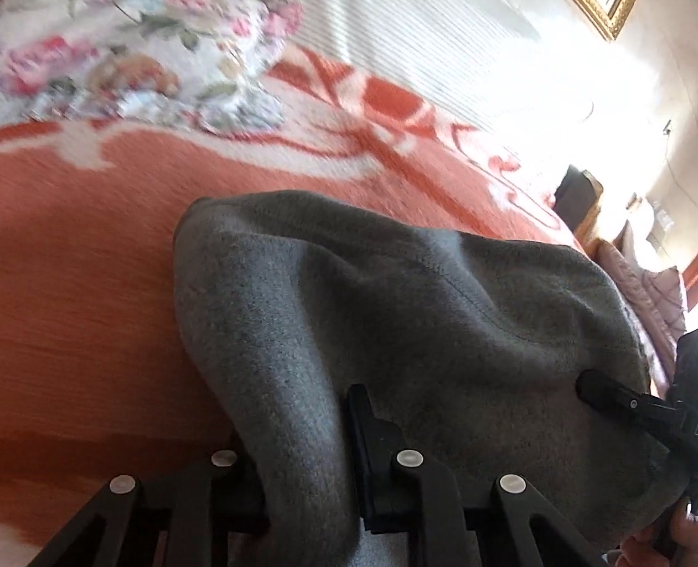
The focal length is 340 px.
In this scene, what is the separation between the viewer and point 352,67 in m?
0.484

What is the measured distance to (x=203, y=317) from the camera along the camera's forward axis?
105 millimetres

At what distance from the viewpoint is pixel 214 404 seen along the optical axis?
0.155m

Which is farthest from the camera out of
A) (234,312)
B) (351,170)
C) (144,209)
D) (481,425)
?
(351,170)

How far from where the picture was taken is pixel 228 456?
0.249 feet

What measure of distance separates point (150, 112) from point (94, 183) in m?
0.115

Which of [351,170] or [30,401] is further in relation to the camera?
[351,170]

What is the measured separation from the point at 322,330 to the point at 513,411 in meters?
0.097

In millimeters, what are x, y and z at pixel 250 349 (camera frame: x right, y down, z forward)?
(-30, 20, 99)

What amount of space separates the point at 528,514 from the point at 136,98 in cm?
39.1

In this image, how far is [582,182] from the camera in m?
1.034

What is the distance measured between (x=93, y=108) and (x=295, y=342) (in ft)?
1.024

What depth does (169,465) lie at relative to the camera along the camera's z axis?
0.125 metres

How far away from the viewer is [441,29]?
0.464 meters

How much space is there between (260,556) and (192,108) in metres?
0.365

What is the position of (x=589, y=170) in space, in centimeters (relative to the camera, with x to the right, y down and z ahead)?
(96.8, -46.4, 106.3)

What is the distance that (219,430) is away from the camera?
148 millimetres

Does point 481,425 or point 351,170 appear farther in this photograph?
point 351,170

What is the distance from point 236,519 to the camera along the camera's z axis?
0.199ft

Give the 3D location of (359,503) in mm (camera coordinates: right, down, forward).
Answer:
(4, 55, 73)

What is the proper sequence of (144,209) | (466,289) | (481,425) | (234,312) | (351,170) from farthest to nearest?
1. (351,170)
2. (144,209)
3. (466,289)
4. (481,425)
5. (234,312)

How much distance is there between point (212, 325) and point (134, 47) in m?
0.326

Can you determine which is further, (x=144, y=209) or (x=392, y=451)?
(x=144, y=209)
